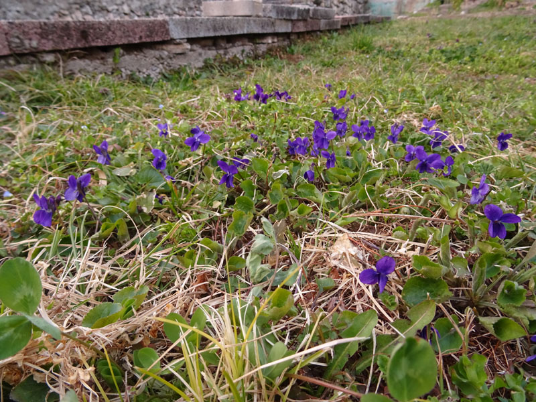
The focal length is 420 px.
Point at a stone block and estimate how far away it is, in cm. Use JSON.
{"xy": [82, 33], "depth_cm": 116.4}
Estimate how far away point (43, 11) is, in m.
1.18
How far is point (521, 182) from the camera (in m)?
0.64
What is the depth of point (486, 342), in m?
0.43
